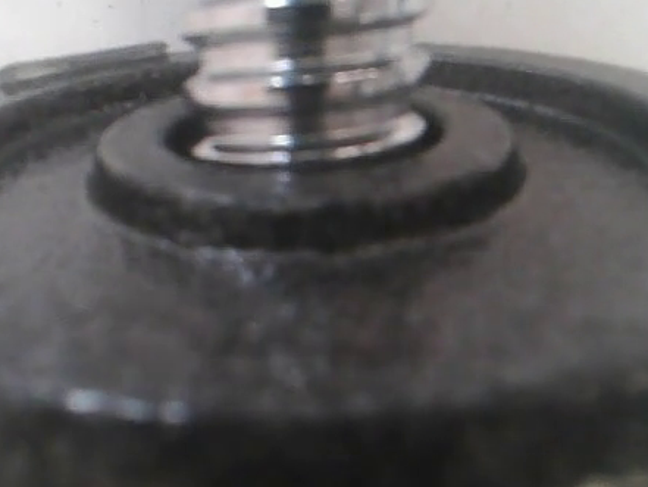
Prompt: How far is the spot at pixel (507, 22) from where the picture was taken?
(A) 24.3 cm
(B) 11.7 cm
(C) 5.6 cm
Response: B

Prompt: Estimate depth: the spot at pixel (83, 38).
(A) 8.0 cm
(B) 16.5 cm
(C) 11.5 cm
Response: C

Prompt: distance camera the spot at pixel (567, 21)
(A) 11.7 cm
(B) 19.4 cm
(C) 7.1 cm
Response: A

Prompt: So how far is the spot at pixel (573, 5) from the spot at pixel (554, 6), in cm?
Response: 0.3 cm

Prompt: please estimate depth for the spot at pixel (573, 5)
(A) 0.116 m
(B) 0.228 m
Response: A

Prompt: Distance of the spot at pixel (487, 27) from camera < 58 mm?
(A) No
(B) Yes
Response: A

